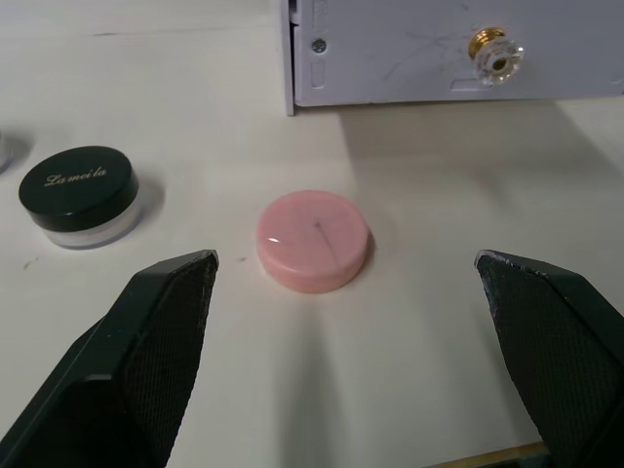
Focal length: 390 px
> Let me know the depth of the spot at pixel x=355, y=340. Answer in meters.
0.167 m.
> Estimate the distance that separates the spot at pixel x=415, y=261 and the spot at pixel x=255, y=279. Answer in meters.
0.080 m.
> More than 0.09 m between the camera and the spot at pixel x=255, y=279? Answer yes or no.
Yes.
